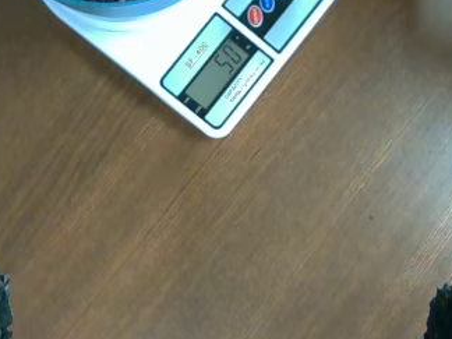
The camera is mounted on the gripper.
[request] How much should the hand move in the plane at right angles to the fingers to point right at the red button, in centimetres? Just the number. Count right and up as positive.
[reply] (+2.2, +1.3)
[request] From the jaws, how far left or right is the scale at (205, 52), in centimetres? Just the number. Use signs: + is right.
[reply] -1.5
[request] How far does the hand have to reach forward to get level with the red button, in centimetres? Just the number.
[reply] 27.2
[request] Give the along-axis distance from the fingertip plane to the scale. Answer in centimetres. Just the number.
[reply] 25.5
